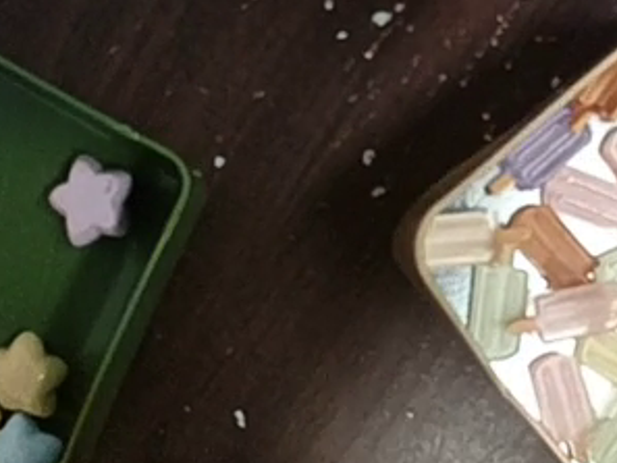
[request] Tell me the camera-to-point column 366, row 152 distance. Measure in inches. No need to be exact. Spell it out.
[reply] eight inches
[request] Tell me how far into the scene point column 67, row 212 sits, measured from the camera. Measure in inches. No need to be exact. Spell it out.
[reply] seven inches
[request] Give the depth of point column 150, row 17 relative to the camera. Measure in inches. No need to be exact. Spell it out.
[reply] eight inches
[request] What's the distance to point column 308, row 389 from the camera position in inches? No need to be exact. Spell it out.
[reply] eight inches
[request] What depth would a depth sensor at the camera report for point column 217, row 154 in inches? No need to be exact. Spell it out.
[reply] eight inches
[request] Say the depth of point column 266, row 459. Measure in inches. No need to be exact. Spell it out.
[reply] eight inches
